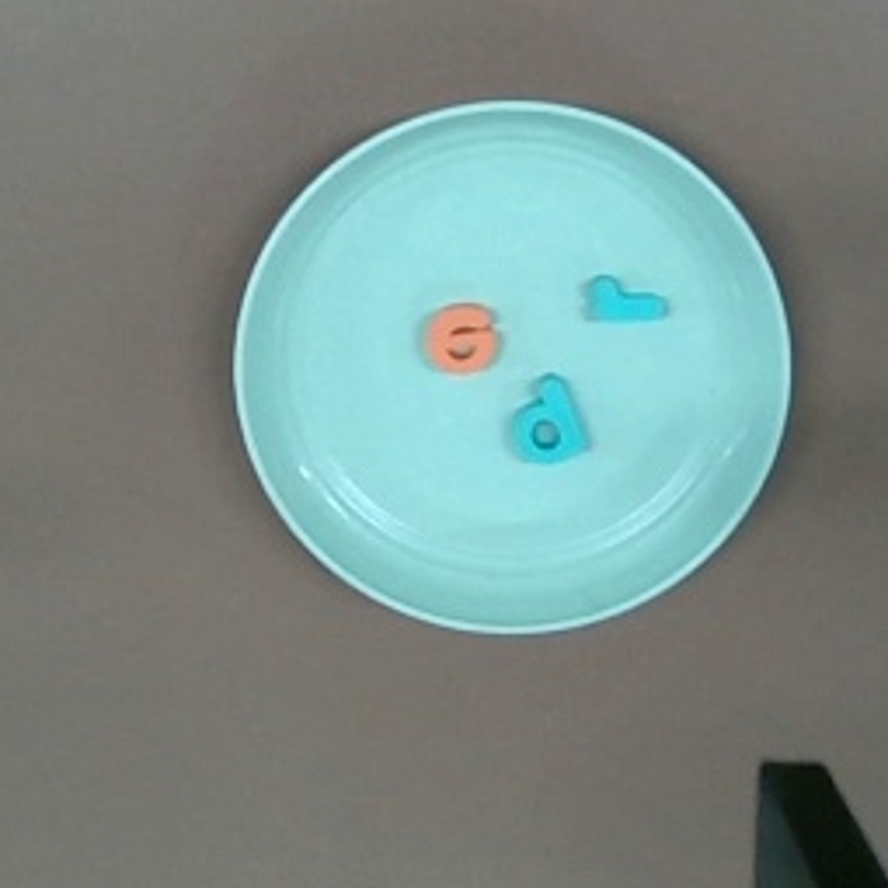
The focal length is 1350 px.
Operator: Planning a pinch grasp on the blue plate at (513,349): how wide is it?
Robot: 7.8 in
